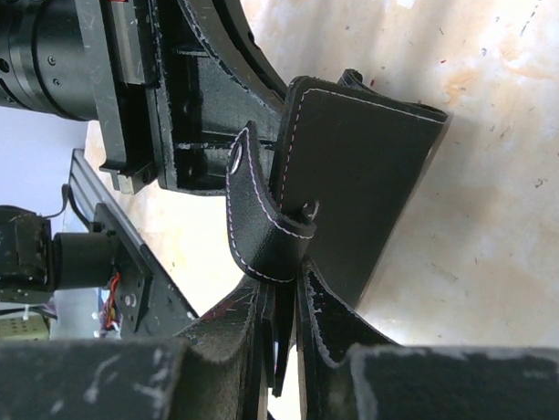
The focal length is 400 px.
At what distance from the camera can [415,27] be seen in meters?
0.172

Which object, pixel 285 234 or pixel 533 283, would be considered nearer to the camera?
pixel 285 234

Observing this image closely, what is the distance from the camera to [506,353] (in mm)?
32

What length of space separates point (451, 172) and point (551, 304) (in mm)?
59

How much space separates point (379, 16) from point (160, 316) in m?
0.313

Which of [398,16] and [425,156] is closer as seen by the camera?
[425,156]

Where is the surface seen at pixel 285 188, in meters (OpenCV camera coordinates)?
(0.002, -0.007, 0.124)

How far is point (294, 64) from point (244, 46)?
70 mm

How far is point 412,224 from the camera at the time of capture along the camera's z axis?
17.0cm

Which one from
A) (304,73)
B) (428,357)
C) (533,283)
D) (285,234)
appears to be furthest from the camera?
(304,73)

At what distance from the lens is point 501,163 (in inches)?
5.56

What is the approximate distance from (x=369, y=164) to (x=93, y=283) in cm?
39.9

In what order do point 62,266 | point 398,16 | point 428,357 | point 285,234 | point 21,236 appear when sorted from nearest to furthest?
point 428,357 < point 285,234 < point 398,16 < point 21,236 < point 62,266

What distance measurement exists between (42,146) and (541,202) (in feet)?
2.332

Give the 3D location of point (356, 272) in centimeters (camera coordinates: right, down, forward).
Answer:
(3.1, 2.5, 16.0)

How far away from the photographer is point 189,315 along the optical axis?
0.331 metres

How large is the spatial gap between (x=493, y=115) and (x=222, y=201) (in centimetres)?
19.9

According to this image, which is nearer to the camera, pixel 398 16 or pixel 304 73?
pixel 398 16

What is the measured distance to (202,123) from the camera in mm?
176

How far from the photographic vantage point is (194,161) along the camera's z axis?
185mm

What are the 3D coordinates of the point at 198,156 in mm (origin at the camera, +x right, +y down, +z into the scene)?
(-37, -25, 184)

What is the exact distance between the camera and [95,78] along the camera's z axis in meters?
0.157

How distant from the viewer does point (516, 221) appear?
0.448ft
